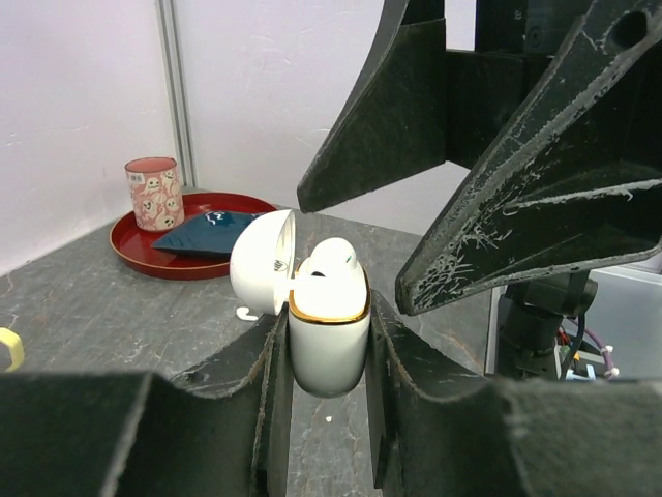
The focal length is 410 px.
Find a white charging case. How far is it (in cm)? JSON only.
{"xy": [329, 304], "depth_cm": 10.7}
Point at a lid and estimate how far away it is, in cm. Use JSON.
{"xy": [263, 251], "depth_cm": 12.3}
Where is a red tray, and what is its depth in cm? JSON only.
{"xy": [131, 242], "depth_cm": 71.1}
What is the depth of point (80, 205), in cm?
75.2
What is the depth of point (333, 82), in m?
0.772
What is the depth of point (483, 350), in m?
0.528
